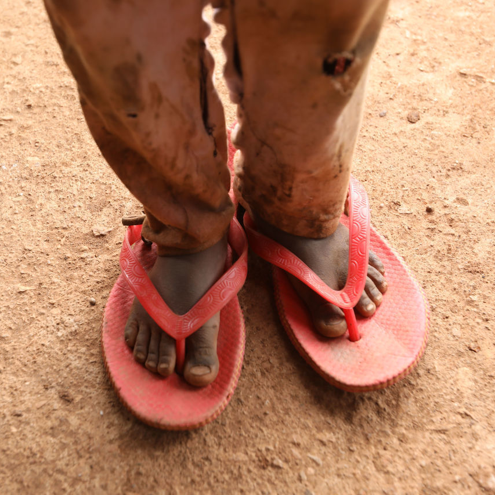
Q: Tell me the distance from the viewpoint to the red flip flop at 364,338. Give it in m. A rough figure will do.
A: 0.45
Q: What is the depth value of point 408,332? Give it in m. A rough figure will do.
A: 0.44
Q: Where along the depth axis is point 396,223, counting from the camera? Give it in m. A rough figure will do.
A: 0.54
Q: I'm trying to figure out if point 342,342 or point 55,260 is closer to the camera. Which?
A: point 342,342
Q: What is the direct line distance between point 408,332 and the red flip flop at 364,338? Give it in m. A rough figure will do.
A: 0.03
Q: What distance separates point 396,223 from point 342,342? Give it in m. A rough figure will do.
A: 0.14
